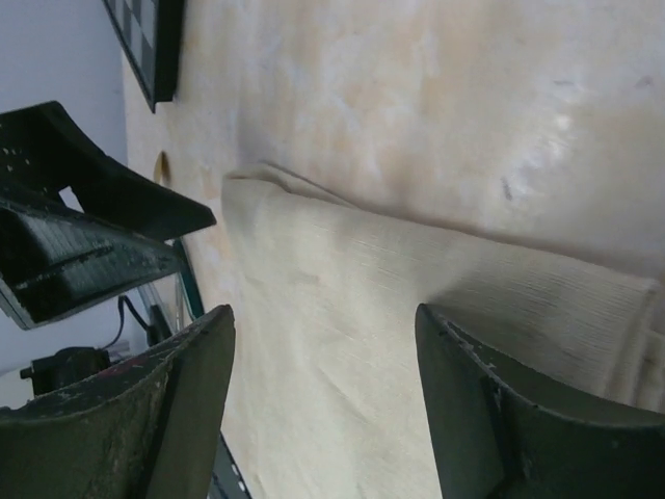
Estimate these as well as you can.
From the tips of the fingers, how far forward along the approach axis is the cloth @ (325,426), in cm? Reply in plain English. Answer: Looking down the gripper's axis, the fingertips are behind the cloth @ (325,426) by 0.9 centimeters.
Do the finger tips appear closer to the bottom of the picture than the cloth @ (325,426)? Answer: No.
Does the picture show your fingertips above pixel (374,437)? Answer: Yes.
